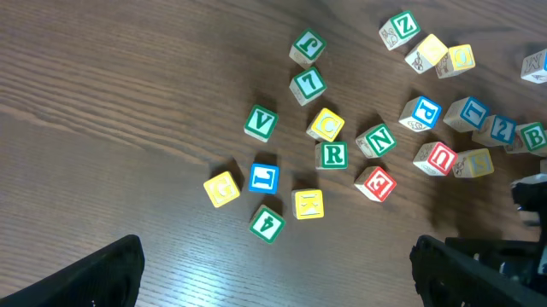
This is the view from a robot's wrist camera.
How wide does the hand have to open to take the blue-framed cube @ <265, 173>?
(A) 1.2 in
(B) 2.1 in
A

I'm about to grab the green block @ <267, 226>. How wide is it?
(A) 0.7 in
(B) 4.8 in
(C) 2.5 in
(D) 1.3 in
D

